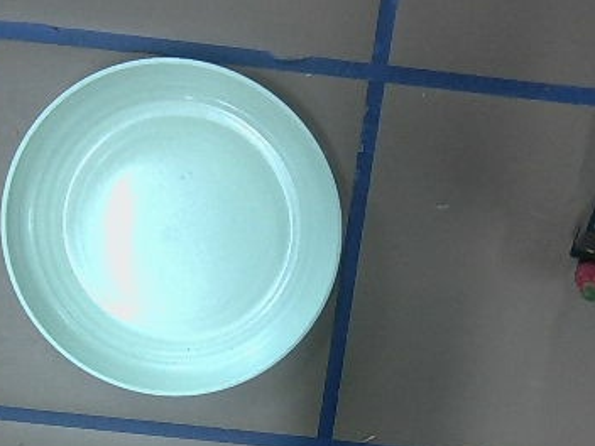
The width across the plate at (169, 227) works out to 20 cm.
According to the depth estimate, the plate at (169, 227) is 47 cm from the camera.
